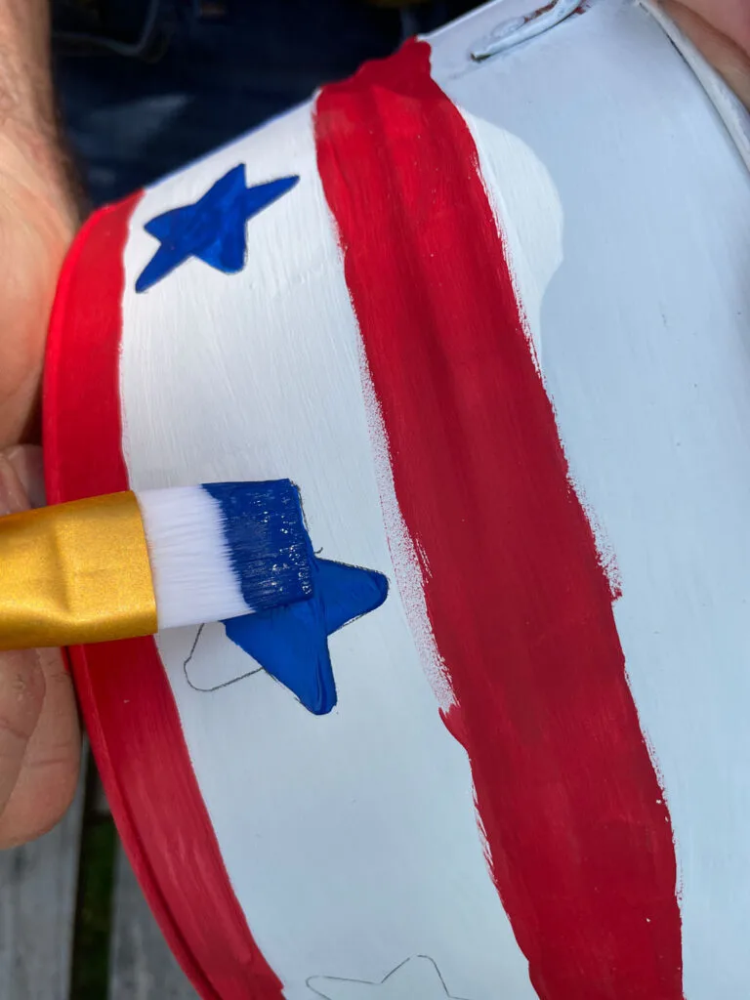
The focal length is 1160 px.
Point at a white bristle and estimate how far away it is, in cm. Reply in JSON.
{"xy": [189, 557], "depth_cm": 21.2}
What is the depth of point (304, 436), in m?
0.209
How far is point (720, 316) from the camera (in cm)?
19.0
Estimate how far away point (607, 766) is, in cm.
19.7
